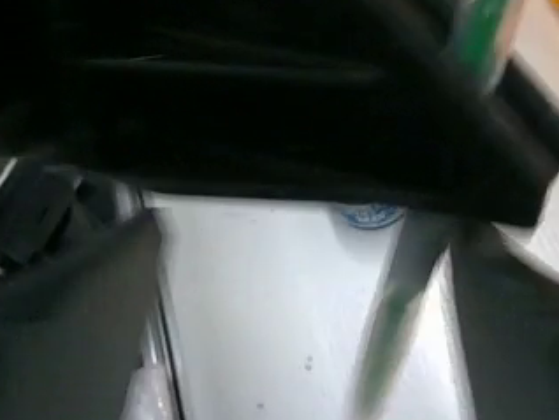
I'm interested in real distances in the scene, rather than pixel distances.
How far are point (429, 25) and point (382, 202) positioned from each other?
3.3 cm

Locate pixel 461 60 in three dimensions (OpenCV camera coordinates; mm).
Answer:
(29, -24, 108)

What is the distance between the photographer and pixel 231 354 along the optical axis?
1.576 ft

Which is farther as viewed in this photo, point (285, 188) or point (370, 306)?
point (370, 306)

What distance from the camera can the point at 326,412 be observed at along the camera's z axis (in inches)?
17.45

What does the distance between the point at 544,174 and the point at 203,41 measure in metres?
0.061

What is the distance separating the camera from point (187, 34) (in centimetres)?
11.5

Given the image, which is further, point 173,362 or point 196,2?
point 173,362

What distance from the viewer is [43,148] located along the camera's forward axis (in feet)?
0.410

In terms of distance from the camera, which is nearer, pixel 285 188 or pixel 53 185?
pixel 285 188

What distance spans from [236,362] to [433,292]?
0.139 metres

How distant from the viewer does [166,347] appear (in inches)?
19.46

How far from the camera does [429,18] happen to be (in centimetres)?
10.8

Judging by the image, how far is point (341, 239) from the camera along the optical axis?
0.491m

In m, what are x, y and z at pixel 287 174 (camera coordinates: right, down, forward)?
(0.001, -0.006, 0.123)

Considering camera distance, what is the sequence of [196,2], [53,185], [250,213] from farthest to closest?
[250,213]
[53,185]
[196,2]

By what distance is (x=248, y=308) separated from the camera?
1.611ft

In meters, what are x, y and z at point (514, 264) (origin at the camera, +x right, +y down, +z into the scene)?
(0.037, 0.008, 0.107)

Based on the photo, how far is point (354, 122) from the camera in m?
0.116

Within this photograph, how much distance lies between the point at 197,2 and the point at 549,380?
0.250 feet

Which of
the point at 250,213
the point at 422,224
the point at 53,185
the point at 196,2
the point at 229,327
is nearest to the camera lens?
the point at 196,2
